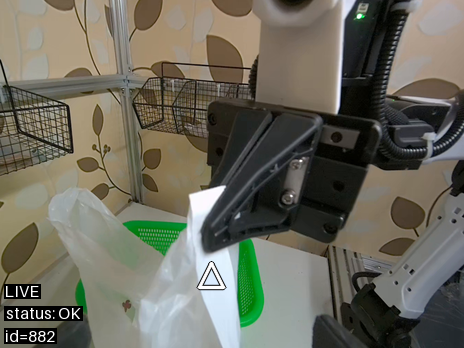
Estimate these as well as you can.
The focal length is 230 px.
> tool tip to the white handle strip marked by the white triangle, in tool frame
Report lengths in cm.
right by 0.4 centimeters, up by 0.8 centimeters, forward by 1.8 centimeters
